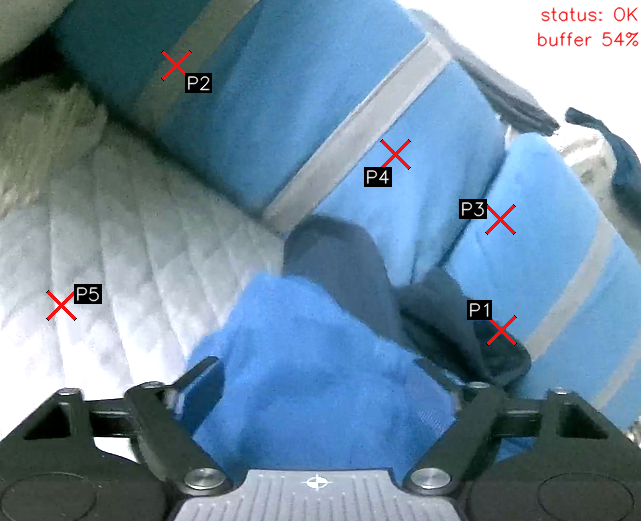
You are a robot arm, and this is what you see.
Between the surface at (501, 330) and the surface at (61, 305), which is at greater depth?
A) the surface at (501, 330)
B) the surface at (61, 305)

A

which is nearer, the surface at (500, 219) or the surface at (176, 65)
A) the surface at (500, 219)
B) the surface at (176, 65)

B

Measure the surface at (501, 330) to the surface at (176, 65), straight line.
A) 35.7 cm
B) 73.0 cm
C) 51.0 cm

C

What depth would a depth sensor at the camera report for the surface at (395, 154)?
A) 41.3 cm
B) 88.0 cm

A

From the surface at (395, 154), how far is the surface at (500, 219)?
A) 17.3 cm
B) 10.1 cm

A

